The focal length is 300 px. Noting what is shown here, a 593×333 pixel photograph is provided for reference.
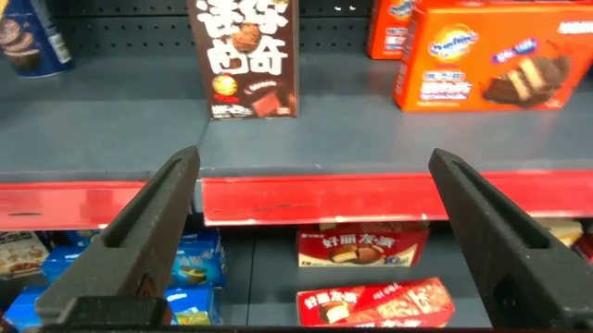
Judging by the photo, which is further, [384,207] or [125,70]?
[125,70]

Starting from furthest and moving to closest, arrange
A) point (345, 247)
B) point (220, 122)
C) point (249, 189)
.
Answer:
1. point (345, 247)
2. point (220, 122)
3. point (249, 189)

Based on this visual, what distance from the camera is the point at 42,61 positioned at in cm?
39.9

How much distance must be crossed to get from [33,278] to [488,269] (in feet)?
2.64

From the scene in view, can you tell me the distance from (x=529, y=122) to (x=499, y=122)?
0.03 metres

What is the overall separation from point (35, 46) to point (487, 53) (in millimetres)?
527

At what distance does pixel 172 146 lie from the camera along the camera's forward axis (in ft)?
0.91

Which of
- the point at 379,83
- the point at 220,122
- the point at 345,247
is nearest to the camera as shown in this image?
the point at 220,122

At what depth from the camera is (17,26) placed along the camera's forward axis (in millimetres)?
367

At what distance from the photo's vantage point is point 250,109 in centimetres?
31.2

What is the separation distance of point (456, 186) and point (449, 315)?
17.94 inches

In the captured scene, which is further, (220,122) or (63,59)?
(63,59)

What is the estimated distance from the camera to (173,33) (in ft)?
1.54

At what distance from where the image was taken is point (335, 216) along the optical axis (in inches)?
10.36

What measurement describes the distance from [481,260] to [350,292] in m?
0.46

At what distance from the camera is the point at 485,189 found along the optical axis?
0.10m

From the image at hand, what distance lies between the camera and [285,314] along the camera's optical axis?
0.58 m

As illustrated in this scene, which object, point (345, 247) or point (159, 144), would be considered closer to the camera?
point (159, 144)

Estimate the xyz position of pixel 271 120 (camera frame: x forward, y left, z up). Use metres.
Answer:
(0.314, 0.025, 0.048)

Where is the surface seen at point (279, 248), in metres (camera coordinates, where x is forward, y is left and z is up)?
(0.683, 0.036, -0.182)

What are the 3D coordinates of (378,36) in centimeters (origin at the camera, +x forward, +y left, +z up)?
(45.2, -12.3, 19.5)

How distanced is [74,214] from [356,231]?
457 mm

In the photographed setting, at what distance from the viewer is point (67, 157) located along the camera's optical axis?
0.27 meters
